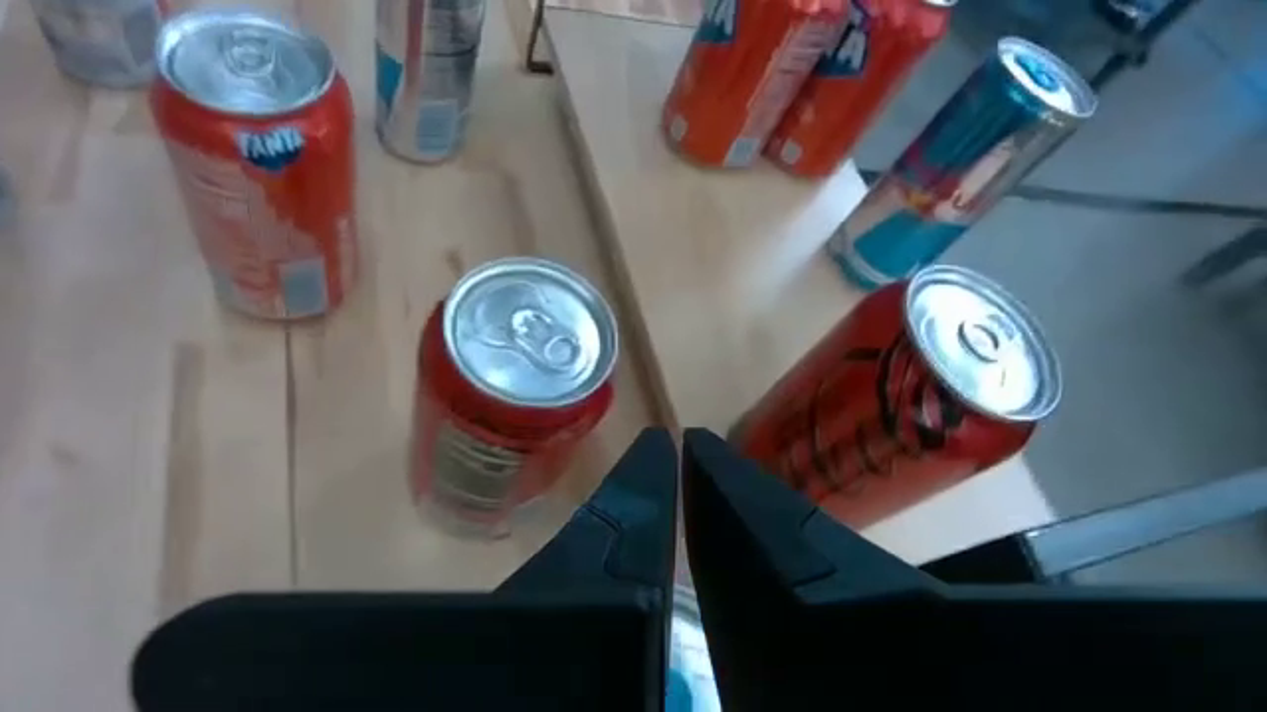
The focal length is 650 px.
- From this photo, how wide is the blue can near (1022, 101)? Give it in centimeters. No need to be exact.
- Maybe 5 cm.
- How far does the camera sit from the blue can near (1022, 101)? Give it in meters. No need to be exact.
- That's 0.27 m.
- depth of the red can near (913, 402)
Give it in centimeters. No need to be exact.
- The red can near (913, 402) sits about 18 cm away.
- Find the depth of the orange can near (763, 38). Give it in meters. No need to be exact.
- Maybe 0.31 m.
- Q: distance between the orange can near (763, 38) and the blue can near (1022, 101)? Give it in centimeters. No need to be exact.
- Close to 12 cm.
